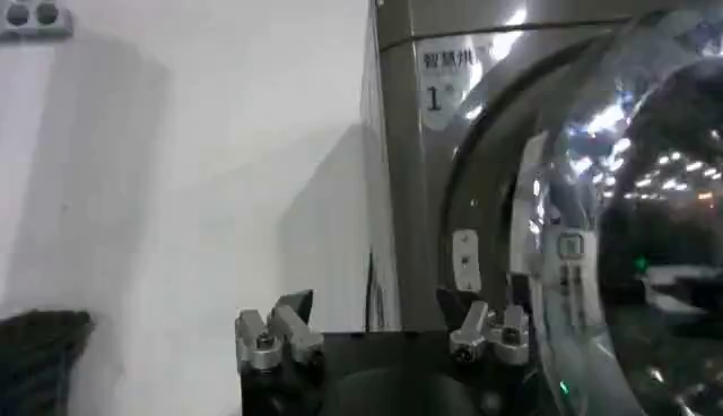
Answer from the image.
Please report the distance between the lens and the surface at (418,72). Roughly is fine.
Answer:
About 492mm from the camera.
If I'm looking through this camera, how far away is the surface at (168,313)? Roughly is fine.
Answer:
Looks like 1179mm.
please estimate depth for the surface at (465,200)
Roughly is fine.
Answer:
That's 502mm.
How far from the camera would you say the surface at (8,258) is? Roughly is fine.
Answer:
That's 1167mm.
3000mm — is the surface at (164,325) closer than that to the camera? Yes or no?
Answer:
Yes.
What's the distance to the surface at (77,336) from the camera position? Roughly is fine.
Answer:
About 1135mm from the camera.
I want to know how far the surface at (77,336) is from the surface at (418,72). Roughly is fine.
Answer:
roughly 1277mm
How far is the surface at (164,325) from the surface at (202,106)? Roughly is fine.
Answer:
~715mm
